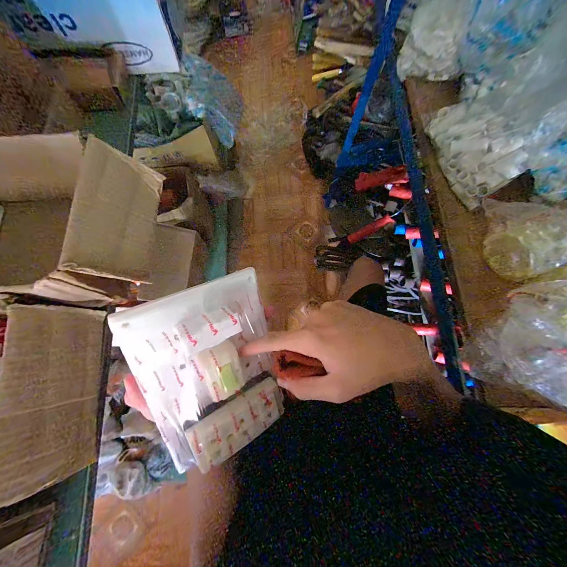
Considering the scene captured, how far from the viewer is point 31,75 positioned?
401 mm

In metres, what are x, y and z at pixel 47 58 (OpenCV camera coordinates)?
(-0.396, -0.376, 0.408)

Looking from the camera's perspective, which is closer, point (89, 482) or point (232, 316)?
point (232, 316)

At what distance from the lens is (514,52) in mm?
408

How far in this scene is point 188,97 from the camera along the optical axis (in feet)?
2.794

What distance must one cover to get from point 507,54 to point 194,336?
26.55 inches

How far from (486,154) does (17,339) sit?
709 millimetres

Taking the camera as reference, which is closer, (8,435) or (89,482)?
(8,435)

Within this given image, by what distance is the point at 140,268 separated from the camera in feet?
1.195

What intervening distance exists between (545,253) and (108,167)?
2.129 ft

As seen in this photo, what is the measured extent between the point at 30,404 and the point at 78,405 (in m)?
0.055

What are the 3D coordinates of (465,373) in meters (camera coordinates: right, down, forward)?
(0.308, 0.152, 0.412)

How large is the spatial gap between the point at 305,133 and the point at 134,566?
6.460ft

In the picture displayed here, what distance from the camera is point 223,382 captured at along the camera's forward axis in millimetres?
231

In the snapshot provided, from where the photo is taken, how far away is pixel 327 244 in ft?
3.505

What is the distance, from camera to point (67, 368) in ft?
1.029

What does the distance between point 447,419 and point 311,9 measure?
1.953m

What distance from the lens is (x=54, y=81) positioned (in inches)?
16.70

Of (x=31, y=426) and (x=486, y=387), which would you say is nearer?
(x=31, y=426)

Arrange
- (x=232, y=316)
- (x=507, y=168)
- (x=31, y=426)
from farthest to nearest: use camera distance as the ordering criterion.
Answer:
1. (x=507, y=168)
2. (x=31, y=426)
3. (x=232, y=316)

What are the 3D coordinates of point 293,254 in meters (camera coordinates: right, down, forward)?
(0.052, -0.149, 1.243)

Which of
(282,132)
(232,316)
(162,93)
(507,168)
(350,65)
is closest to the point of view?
(232,316)

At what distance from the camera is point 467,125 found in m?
0.433
